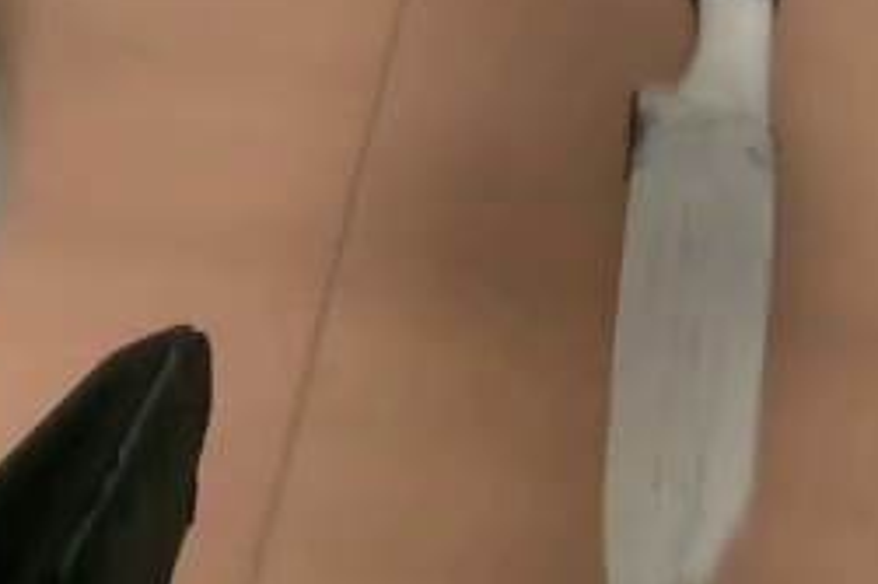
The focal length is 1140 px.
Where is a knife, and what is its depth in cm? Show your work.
Pixel: (701, 155)
Endpoints: (630, 209), (770, 219)
Size in the image = sqrt((770 - 630)^2 + (219 - 209)^2) = 140 px
True size: about 4.1 cm
Distance = focal length * true size / size in the image = 1140 * 4.1 / 140 = 33.4 cm
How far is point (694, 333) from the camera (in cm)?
32.1
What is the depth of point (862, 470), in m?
0.309
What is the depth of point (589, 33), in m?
0.363
